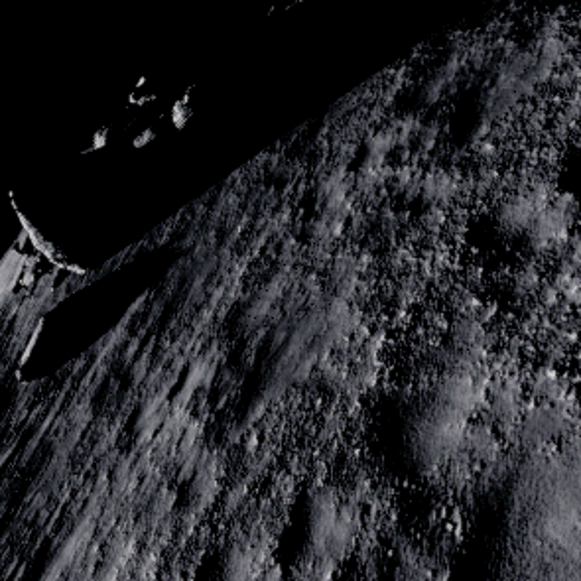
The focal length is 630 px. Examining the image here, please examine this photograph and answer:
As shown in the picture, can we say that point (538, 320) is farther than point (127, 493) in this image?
No

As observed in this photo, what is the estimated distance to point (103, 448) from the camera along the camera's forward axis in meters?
9.65

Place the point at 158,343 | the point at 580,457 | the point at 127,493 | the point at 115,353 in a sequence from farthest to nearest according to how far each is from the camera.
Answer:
1. the point at 115,353
2. the point at 158,343
3. the point at 127,493
4. the point at 580,457

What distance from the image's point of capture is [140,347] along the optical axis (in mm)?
11038

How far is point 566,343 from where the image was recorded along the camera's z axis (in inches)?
172

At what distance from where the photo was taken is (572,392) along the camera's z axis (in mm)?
4010

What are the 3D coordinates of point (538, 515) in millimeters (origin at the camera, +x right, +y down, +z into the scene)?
(1519, 1382, 3568)

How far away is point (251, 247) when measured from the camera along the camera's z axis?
10.3 meters

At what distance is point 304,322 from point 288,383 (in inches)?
36.0

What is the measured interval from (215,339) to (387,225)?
2970mm

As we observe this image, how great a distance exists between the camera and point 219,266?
10.8 meters

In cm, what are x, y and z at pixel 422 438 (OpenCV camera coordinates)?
(106, 119, 485)

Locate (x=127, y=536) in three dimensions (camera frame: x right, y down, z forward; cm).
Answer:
(-178, 277, 724)

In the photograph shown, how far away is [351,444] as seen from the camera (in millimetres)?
5428

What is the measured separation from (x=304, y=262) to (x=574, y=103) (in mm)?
3854

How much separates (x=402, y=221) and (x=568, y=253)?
258cm

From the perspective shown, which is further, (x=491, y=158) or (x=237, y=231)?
(x=237, y=231)

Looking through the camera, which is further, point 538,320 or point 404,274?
point 404,274

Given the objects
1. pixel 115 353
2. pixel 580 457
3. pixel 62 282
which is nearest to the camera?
pixel 580 457

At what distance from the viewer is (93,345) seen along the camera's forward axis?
1280 centimetres

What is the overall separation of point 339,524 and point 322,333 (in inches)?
99.9

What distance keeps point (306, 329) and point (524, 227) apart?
2.80 metres

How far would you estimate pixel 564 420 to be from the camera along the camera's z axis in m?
3.90
